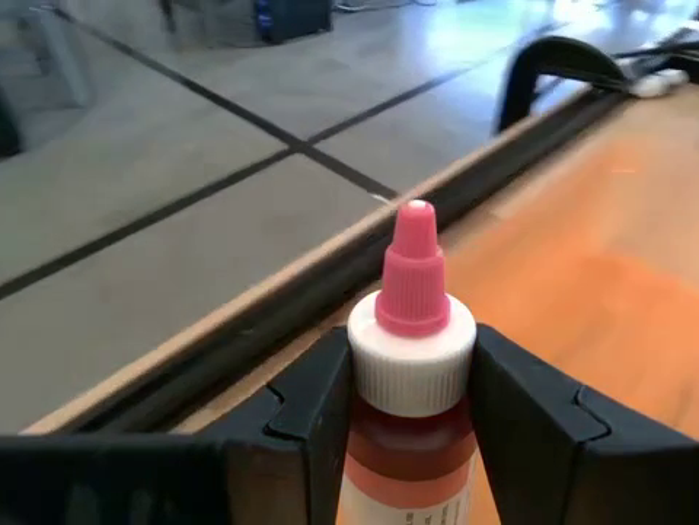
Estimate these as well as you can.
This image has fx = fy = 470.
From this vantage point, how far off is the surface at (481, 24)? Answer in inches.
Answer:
approximately 122.2 inches
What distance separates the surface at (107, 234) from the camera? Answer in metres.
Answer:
approximately 1.642 metres
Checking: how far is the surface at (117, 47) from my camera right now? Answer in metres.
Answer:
approximately 3.047 metres
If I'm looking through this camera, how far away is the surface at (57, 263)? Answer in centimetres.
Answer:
approximately 155.3 centimetres
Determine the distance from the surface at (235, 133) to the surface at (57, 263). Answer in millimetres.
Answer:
approximately 922 millimetres
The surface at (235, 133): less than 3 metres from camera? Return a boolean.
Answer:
true
